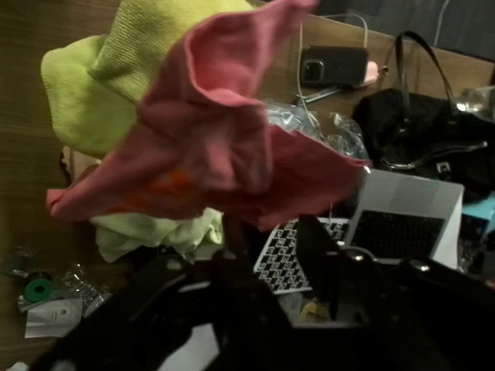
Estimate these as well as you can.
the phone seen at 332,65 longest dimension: 13.7 cm
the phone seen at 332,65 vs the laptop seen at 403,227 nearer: The phone
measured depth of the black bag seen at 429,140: 85.5 cm
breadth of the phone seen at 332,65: 7.2 cm
